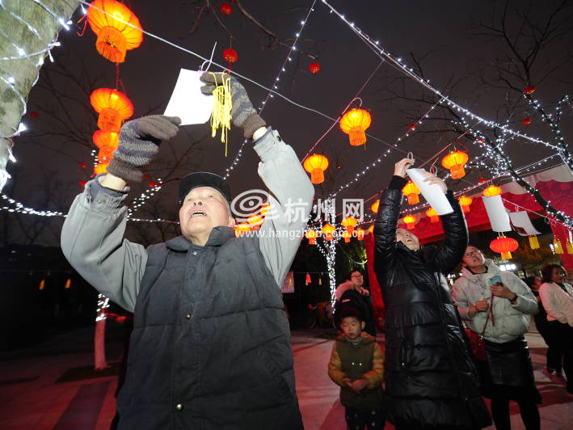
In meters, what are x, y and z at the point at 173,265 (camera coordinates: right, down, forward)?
(-0.61, 0.27, 1.57)

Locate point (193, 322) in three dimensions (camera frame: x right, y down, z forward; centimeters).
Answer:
(-42, 49, 132)

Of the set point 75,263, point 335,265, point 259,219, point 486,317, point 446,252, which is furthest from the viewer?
point 335,265

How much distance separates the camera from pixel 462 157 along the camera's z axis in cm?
692

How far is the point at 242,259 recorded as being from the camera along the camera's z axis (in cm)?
151

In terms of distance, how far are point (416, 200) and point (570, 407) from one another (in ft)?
17.6

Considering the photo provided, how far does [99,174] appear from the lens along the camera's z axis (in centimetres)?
141

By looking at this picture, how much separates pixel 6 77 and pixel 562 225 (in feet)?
39.0

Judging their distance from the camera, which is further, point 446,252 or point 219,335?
point 446,252

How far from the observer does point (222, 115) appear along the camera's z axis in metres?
1.75

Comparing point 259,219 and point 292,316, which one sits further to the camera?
point 292,316

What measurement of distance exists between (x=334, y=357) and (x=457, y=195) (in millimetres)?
9208

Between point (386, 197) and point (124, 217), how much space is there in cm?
209

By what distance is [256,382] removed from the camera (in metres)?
1.24

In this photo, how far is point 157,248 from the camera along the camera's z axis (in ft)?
5.54

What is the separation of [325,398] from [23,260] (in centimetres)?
2739

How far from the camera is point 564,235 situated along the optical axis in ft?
27.5

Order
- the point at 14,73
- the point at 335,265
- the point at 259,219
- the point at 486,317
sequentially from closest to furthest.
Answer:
the point at 14,73 → the point at 486,317 → the point at 259,219 → the point at 335,265

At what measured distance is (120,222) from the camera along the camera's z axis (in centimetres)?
148

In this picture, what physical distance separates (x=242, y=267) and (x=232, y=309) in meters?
0.21

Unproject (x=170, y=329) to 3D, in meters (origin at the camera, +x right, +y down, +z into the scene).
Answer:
(-0.54, 0.53, 1.36)

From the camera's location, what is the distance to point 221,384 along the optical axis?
4.06 feet

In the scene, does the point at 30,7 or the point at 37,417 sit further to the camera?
the point at 37,417
